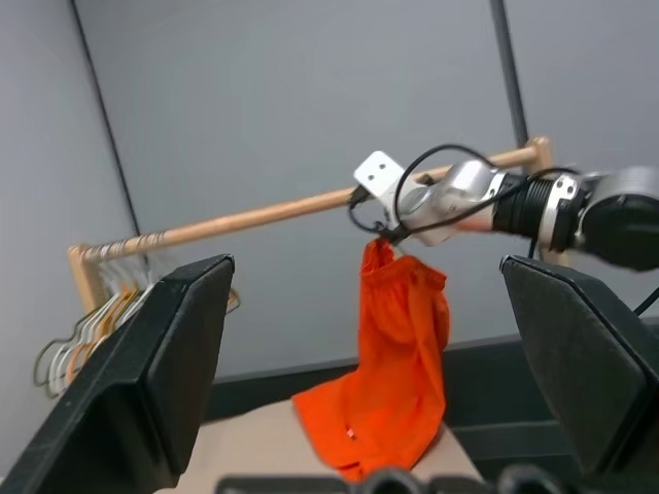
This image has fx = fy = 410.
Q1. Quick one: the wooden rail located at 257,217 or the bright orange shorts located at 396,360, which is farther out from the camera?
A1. wooden rail

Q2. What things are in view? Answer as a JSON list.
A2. ["orange garment", "wooden rail", "clothes hangers", "robot arm", "black gripper fingers", "beige surface", "grey wall panels"]

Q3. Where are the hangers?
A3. on the left end of the wooden rail

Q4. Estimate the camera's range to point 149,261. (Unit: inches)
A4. 26

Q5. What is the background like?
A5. plain grey wall panels

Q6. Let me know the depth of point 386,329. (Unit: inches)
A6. 22

